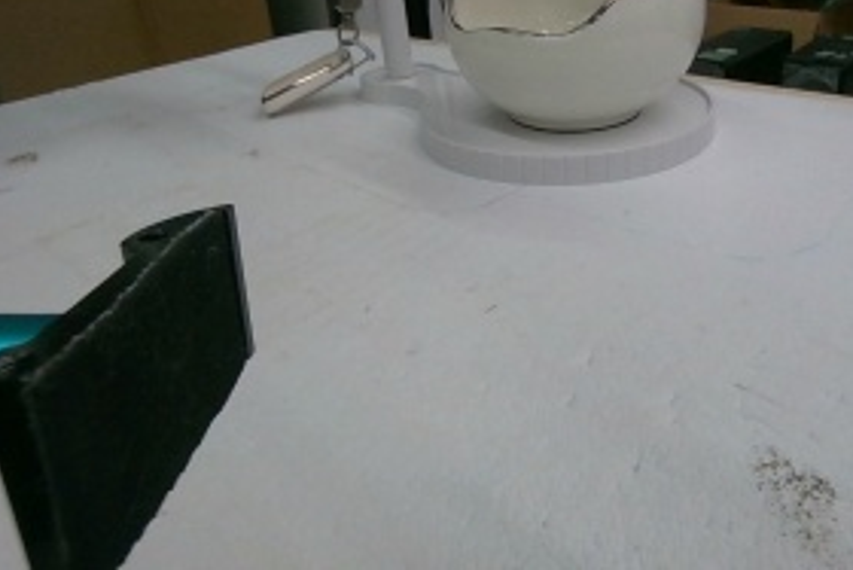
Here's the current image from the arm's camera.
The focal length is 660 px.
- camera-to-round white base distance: 37 cm
